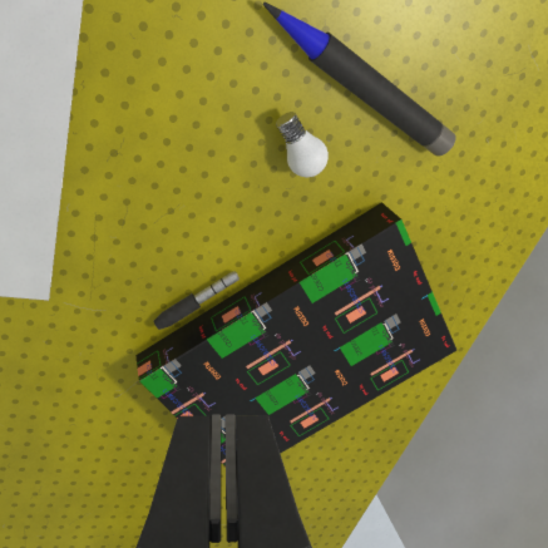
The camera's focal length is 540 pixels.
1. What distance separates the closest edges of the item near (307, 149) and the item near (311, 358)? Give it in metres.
0.05
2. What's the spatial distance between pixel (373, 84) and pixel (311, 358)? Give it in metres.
0.17
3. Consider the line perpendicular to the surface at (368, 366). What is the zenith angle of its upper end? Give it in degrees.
0
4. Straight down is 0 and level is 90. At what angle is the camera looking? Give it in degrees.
36
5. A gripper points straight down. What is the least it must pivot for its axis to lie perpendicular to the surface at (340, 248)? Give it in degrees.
89
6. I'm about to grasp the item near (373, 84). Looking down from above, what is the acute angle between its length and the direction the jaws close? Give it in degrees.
34
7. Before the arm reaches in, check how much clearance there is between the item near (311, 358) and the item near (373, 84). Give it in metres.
0.04
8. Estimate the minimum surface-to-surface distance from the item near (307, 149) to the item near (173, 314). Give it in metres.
0.07
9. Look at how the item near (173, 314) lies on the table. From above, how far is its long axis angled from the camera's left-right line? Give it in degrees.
27
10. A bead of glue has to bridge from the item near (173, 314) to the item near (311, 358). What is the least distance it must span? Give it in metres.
0.01
